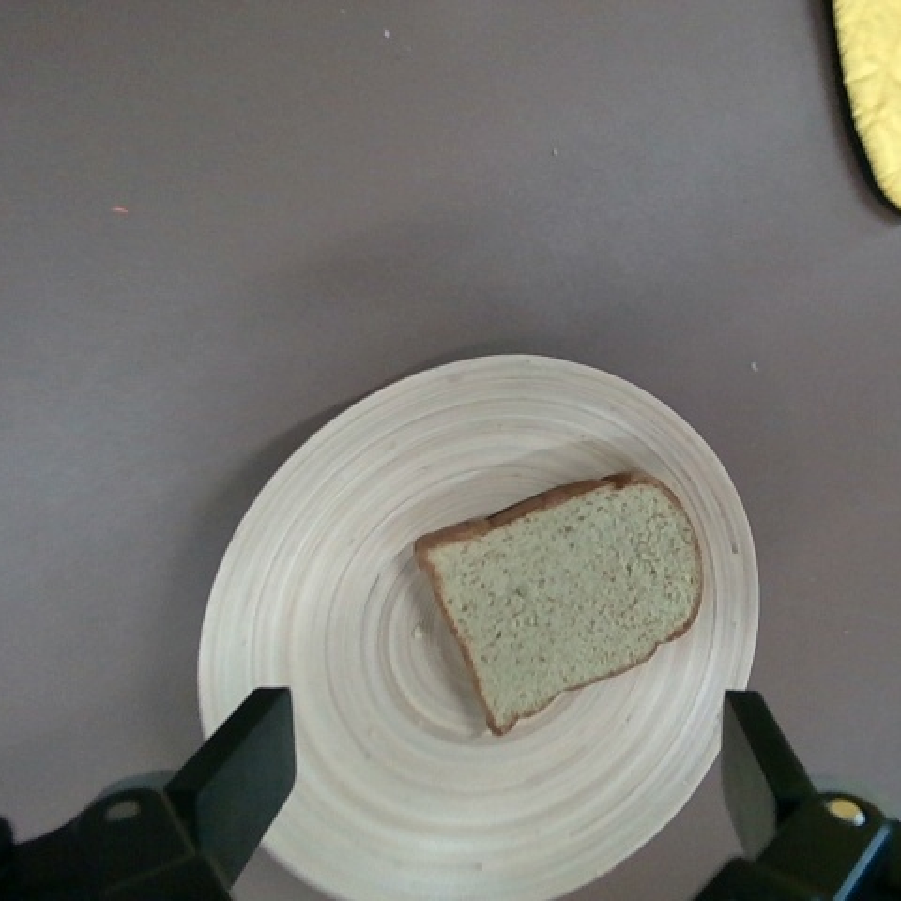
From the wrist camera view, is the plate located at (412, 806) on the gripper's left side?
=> Yes
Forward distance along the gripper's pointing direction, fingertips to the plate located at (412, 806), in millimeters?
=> 216
